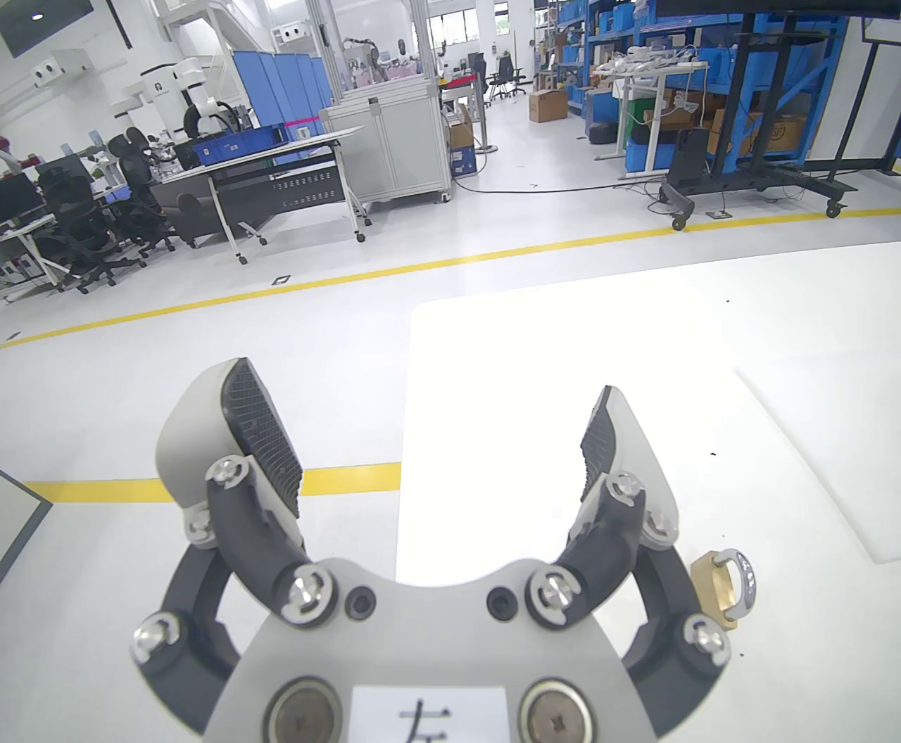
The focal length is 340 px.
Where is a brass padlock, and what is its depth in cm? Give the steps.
Position in the image: (712, 579)
Endpoints: (714, 551), (738, 619)
Size in pixels = sqrt((738 - 714)^2 + (619 - 551)^2) = 72 px
Real size: about 3.9 cm
Depth = focal length * real size / size in pixels = 340 * 3.9 / 72 = 18.4 cm
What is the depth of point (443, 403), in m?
0.38
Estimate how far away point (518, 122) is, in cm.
473.4
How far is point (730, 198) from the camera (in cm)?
210.3
